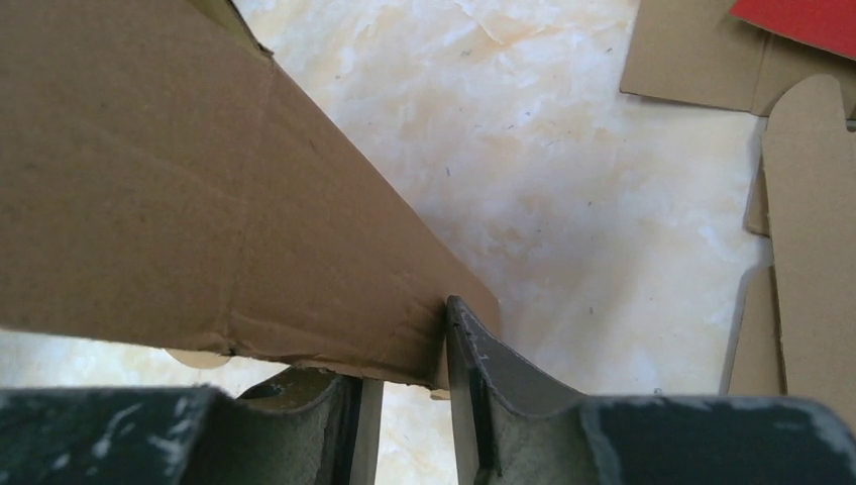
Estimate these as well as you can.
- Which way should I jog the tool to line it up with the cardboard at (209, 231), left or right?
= left
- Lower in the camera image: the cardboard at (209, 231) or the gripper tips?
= the gripper tips
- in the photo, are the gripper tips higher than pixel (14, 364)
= yes
